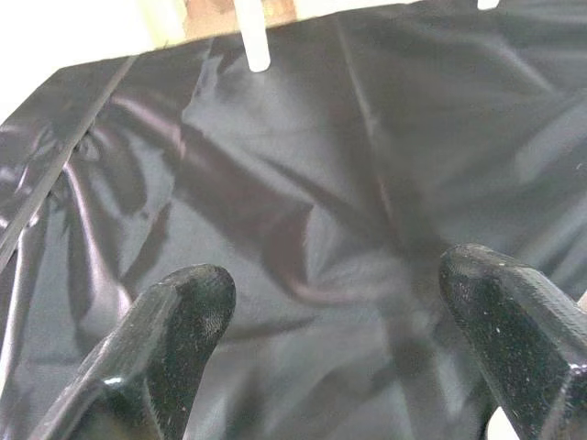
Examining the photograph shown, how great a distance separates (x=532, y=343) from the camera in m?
0.065

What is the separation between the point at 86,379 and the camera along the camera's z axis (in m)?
0.057

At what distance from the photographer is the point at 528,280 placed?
71mm

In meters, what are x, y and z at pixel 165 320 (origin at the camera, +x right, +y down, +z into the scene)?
(-0.024, 0.019, 0.068)

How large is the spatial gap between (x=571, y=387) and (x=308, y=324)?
177 millimetres

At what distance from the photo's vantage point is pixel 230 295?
10.0 centimetres

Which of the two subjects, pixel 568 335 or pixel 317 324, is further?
pixel 317 324

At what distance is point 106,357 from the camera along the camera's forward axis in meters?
0.060

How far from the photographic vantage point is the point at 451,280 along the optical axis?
0.307ft

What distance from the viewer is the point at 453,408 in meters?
0.187

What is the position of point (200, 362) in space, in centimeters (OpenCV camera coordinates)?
(-2.1, 3.1, 8.1)

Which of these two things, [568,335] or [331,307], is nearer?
[568,335]

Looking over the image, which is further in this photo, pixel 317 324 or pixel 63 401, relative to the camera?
pixel 317 324

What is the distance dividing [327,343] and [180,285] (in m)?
0.159

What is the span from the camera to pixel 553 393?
0.061 meters

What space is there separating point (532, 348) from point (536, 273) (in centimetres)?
1.6

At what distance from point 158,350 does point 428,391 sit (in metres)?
0.173

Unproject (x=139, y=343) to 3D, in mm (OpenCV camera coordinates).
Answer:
(-27, 21, 63)

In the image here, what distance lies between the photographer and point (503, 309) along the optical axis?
0.239 ft
